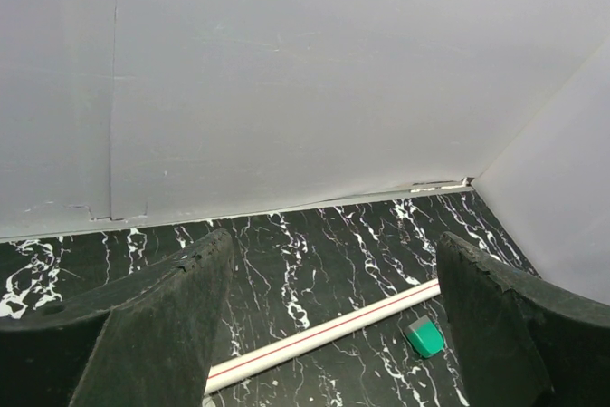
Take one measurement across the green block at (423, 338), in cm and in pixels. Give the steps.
True span ≈ 4.5 cm
Opposite edges: (413, 346), (437, 329)
Apparent span = sqrt((437 - 413)^2 + (346 - 329)^2) = 29 px
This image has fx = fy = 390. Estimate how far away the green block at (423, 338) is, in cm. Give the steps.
Distance from the camera = focal length * true span / apparent span = 390 * 4.5 / 29 = 60.5 cm
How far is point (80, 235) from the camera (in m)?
0.50
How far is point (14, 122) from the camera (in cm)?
37.9
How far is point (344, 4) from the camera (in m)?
0.44
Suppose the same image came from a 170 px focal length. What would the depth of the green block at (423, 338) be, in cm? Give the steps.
Distance from the camera = focal length * true span / apparent span = 170 * 4.5 / 29 = 26.4 cm
